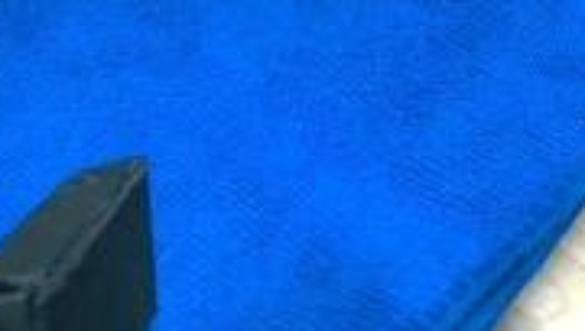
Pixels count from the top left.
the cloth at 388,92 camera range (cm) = 15.6
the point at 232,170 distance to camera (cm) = 14.6
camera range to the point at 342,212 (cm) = 14.0
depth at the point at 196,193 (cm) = 14.3
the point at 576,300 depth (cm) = 13.2
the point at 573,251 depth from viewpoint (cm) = 13.7
